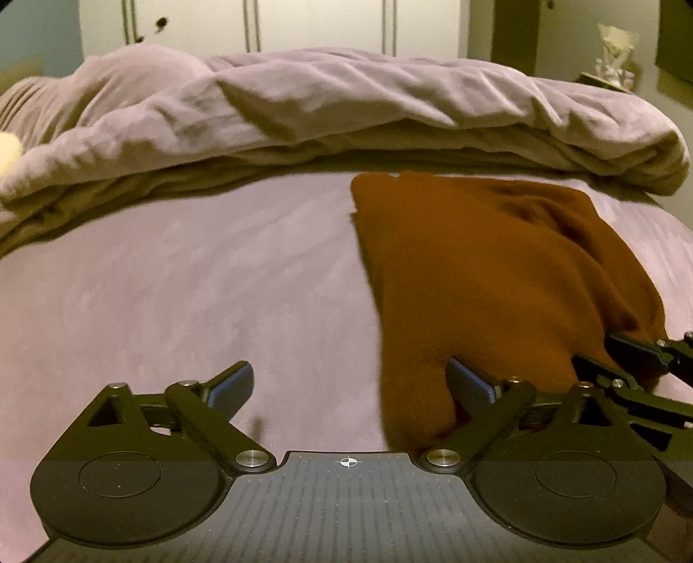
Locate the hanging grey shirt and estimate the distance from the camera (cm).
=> no hanging grey shirt in this image
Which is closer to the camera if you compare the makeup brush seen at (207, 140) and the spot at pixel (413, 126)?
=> makeup brush not visible
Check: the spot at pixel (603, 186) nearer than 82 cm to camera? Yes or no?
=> yes
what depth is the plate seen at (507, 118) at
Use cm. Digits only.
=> not in view
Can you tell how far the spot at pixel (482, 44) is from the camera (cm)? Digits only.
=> 277.4
